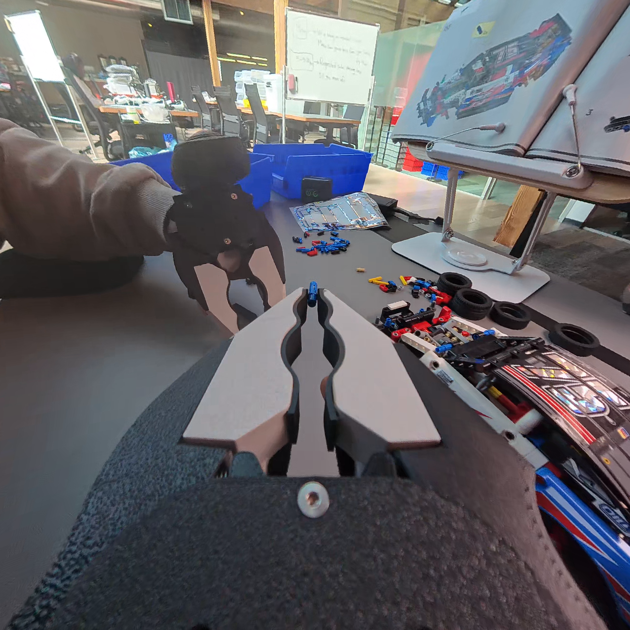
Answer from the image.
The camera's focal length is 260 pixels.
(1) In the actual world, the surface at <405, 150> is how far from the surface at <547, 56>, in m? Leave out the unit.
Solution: 5.540
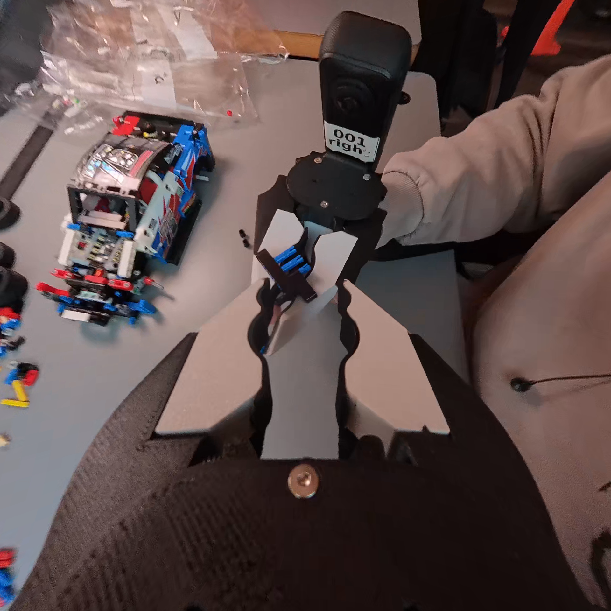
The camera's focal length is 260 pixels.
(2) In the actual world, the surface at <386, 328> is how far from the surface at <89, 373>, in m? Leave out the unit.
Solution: 0.310
